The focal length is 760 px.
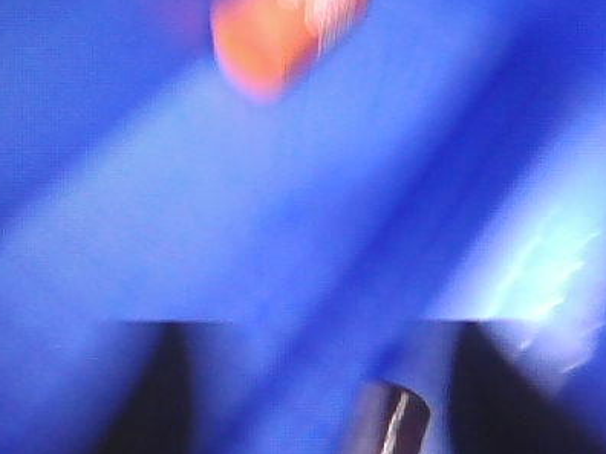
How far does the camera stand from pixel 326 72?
40.0cm

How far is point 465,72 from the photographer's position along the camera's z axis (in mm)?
412

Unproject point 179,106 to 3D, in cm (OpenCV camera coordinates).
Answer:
(-6.1, -6.0, 37.2)

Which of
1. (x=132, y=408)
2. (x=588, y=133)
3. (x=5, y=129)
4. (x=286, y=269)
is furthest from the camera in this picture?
(x=588, y=133)

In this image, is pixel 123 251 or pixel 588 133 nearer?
pixel 123 251

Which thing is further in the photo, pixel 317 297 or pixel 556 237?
pixel 556 237

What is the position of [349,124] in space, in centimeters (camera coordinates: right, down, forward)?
(2.4, -5.3, 38.4)

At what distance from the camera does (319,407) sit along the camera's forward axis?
1.014 ft

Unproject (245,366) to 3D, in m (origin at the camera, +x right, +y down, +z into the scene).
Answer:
(-0.024, 0.057, 0.319)

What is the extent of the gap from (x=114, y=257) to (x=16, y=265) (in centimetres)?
4.0

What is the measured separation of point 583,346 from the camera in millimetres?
335

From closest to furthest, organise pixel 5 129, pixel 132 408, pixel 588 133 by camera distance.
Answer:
pixel 132 408, pixel 5 129, pixel 588 133

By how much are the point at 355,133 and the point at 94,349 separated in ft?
0.529

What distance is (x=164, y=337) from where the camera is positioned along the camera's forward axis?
0.114 meters

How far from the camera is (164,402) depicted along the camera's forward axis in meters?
0.099

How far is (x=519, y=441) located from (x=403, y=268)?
0.855 ft

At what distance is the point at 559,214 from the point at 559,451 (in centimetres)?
30.6

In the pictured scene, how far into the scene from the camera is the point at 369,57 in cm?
41.0

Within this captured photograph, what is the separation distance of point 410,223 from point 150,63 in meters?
0.141

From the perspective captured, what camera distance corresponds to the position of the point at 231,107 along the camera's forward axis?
1.240 ft

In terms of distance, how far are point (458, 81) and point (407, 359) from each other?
0.161 metres

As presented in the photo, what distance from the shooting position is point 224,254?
13.31 inches

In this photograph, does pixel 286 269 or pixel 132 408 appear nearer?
pixel 132 408
